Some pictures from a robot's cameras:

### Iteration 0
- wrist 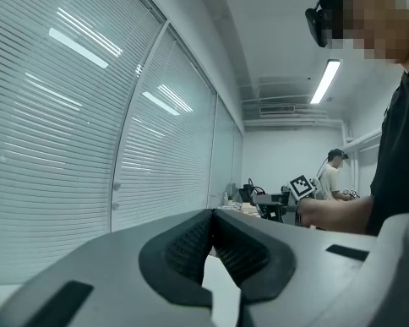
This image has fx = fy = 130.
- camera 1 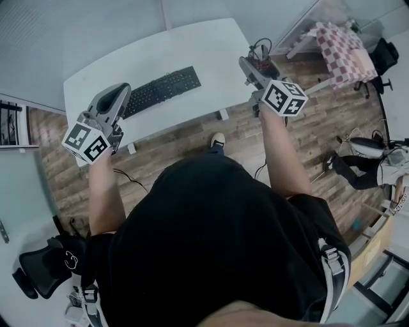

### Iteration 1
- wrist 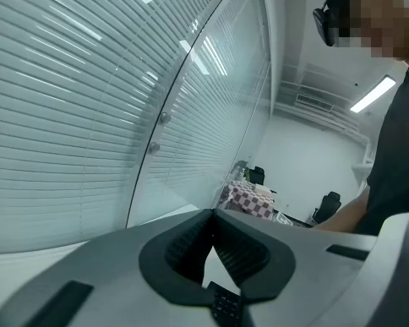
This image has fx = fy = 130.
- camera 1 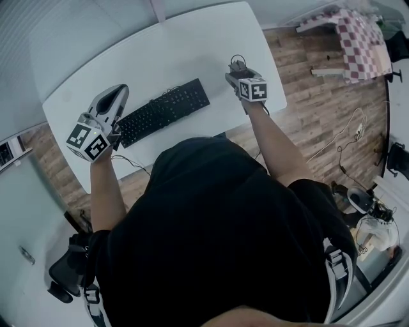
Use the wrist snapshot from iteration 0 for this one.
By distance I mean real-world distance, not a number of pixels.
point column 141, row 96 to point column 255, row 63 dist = 3.15 m
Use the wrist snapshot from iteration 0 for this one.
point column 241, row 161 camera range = 3.93 m
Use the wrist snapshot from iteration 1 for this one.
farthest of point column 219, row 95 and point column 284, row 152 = point column 284, row 152
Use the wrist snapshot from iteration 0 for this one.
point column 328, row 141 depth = 3.34 m
